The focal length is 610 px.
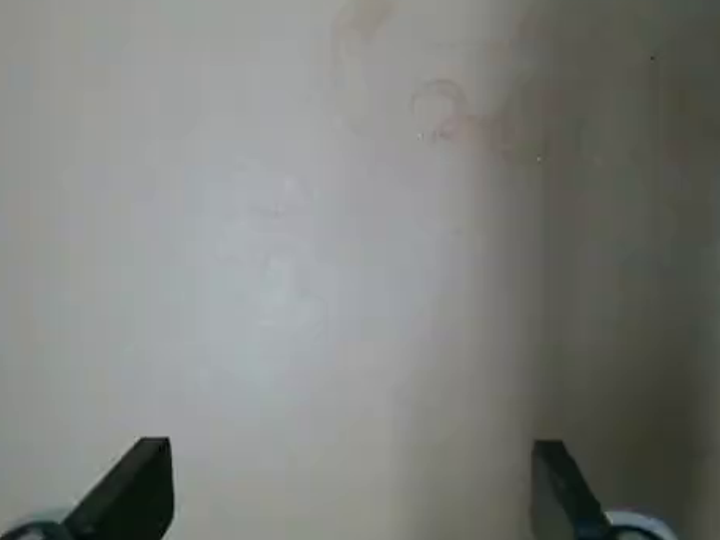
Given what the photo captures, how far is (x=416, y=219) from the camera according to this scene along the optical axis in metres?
0.578

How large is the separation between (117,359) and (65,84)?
272mm

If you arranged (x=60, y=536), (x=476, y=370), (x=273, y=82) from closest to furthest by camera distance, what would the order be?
(x=60, y=536), (x=273, y=82), (x=476, y=370)

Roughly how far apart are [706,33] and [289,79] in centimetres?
37.6

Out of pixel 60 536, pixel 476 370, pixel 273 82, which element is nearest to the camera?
pixel 60 536

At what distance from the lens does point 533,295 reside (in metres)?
0.588

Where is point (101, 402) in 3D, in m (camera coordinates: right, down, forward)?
(-0.266, 0.136, 0.646)

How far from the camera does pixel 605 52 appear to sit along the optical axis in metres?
0.530

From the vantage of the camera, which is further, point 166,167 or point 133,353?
point 133,353

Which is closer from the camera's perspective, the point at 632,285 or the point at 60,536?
the point at 60,536

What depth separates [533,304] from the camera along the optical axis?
0.590 m

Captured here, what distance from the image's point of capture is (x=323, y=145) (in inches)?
22.35

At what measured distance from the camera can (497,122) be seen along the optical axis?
0.551 metres

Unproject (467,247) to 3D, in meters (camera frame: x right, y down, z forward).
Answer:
(0.103, -0.021, 0.581)

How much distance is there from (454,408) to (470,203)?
20.9 cm

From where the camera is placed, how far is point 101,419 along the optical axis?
2.134ft

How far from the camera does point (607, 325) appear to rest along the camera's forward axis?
590 mm

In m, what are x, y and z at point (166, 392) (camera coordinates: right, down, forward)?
(-0.197, 0.125, 0.638)

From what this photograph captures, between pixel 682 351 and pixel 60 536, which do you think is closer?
pixel 60 536

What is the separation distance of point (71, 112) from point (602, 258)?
0.520 m

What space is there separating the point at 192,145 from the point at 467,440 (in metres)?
0.398

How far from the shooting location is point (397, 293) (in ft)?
1.959

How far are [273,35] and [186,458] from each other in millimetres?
436
